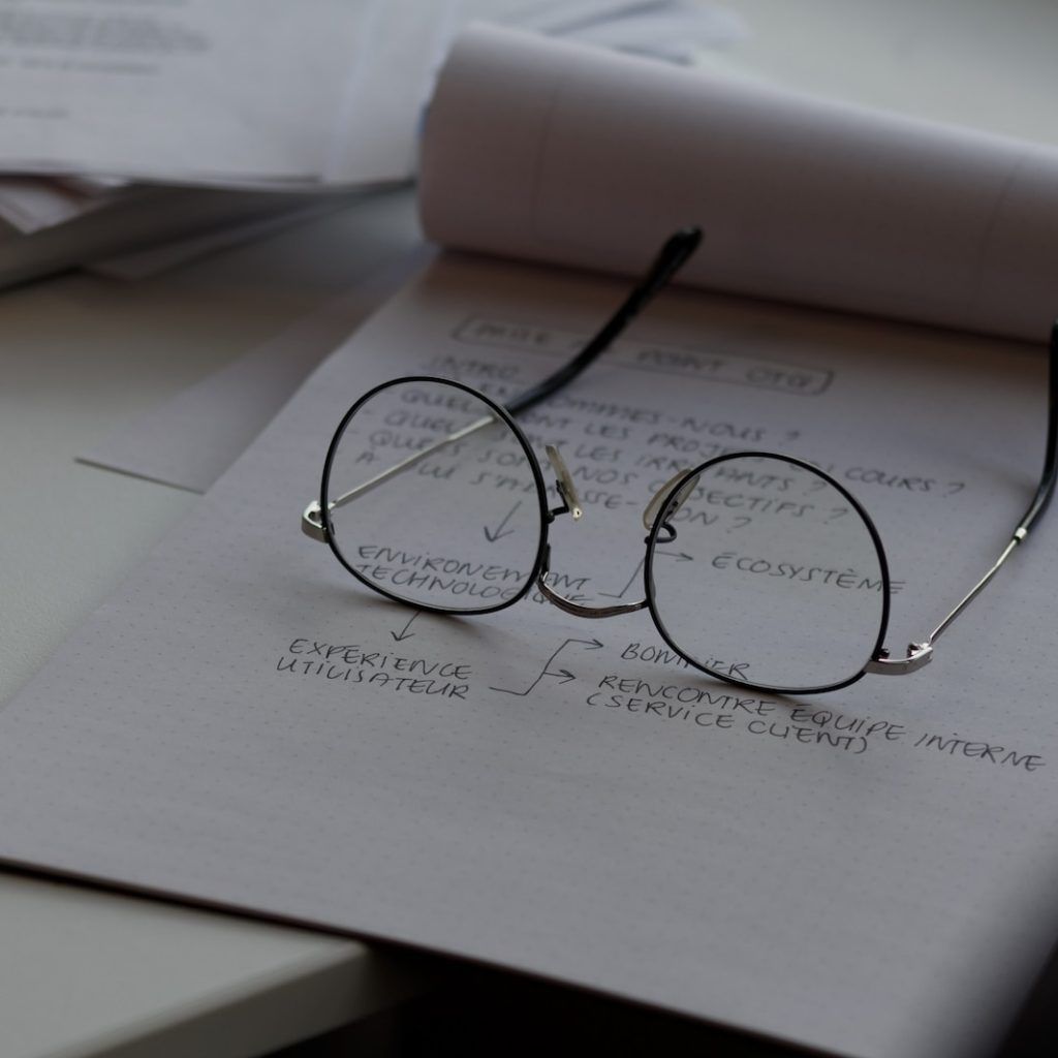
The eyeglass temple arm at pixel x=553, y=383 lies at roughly 44.7 cm from the camera.
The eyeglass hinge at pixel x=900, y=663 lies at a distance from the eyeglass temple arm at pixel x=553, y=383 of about 11.6 cm.
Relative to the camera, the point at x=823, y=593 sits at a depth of 38.4 cm.
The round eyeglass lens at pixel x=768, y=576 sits 39.0 cm from the camera.
